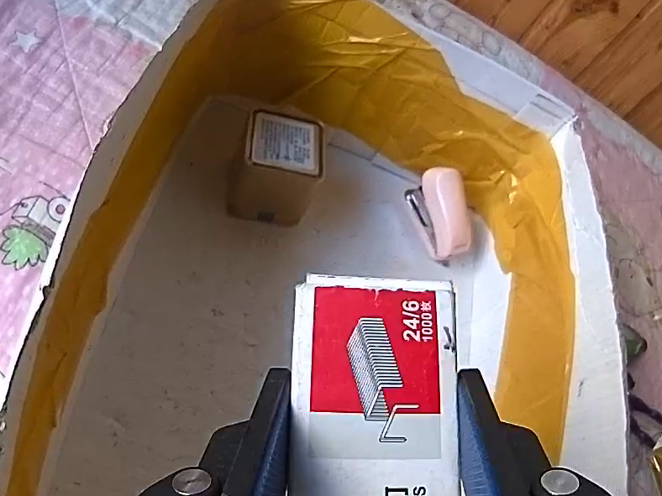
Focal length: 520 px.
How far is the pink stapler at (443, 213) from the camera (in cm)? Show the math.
True size ≈ 3.9 cm
Edge pixels: (417, 225), (466, 203)
Apparent size = √((466 − 417)² + (225 − 203)²) = 54 px
Depth = focal length × true size ÷ apparent size = 520 × 3.9 ÷ 54 = 37.6 cm
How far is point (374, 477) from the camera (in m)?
0.10
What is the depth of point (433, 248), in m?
0.35
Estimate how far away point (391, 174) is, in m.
0.37
